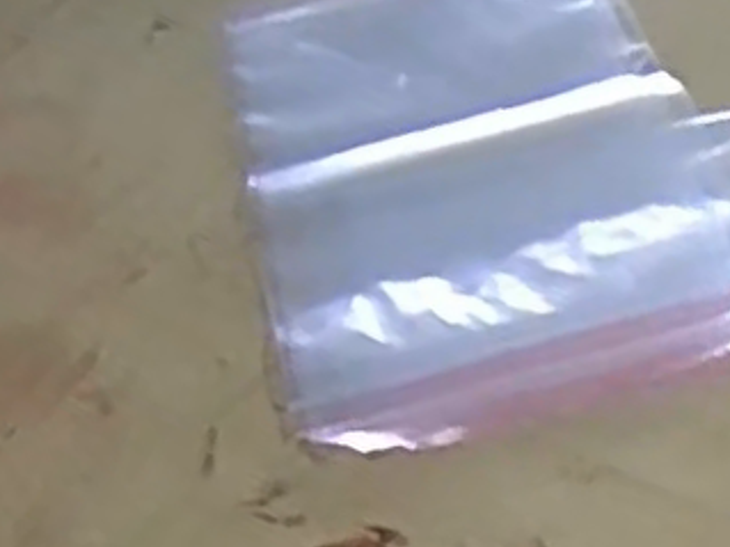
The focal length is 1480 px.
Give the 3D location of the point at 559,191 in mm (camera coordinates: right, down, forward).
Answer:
(61, -26, 459)

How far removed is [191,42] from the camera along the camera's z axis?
0.544m

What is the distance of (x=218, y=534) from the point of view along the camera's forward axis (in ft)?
1.341

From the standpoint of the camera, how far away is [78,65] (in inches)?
20.98

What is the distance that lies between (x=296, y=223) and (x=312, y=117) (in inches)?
2.02

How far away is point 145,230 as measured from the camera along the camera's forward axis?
483mm

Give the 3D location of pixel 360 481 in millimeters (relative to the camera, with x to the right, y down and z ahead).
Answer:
(-1, 57, 411)

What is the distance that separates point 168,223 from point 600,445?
161 millimetres

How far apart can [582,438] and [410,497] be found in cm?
4.9

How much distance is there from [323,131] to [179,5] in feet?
0.327

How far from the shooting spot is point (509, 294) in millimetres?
431

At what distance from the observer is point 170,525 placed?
16.26 inches

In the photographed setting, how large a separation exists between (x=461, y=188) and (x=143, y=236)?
0.104 meters

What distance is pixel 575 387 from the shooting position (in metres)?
0.413

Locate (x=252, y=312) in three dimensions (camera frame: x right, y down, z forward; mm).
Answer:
(-33, 11, 452)

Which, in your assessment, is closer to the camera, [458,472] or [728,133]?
[458,472]

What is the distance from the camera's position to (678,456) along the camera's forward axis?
397 millimetres

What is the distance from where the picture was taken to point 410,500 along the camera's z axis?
0.405m

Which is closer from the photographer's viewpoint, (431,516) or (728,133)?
(431,516)

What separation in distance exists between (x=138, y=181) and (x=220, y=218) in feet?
0.121
